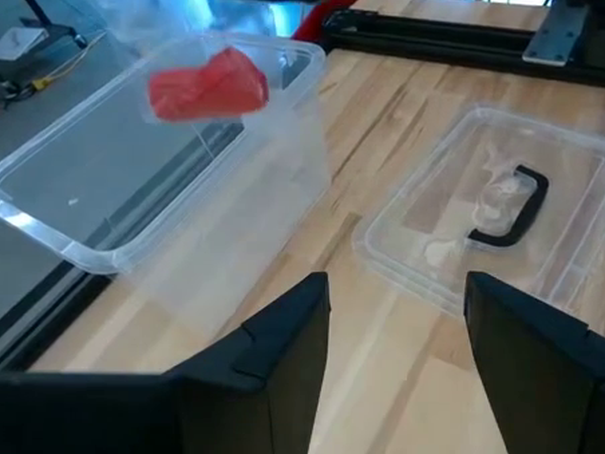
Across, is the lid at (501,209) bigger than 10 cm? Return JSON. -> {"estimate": true}
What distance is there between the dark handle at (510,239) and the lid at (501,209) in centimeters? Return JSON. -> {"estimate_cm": 3.8}
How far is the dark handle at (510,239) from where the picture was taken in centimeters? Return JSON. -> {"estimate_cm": 39.3}
